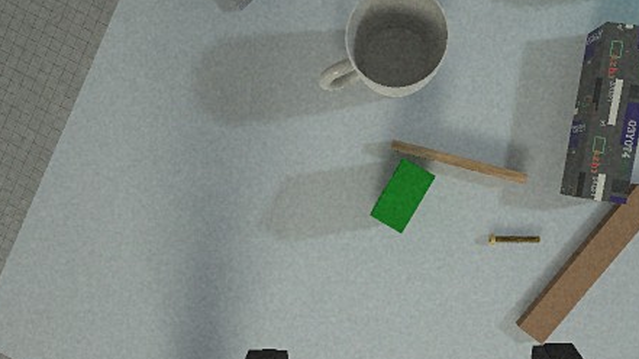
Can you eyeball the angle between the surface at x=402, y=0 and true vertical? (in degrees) about 2°
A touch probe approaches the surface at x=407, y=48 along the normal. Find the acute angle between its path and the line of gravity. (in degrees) about 0°
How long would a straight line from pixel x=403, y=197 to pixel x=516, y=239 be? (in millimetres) about 125 mm
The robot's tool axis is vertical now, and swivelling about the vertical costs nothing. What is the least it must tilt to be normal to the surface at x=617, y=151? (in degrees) about 0°
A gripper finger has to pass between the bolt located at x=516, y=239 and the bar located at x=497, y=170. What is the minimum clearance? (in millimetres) about 45 mm
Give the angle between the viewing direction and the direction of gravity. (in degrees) about 9°
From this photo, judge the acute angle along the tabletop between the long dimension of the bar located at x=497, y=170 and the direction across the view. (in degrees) about 14°
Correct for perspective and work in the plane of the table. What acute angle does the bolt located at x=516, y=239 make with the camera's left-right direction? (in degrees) about 1°
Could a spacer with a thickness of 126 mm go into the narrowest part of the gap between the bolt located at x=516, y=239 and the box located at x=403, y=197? nope
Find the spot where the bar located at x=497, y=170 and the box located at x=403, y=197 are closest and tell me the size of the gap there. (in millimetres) about 5 mm
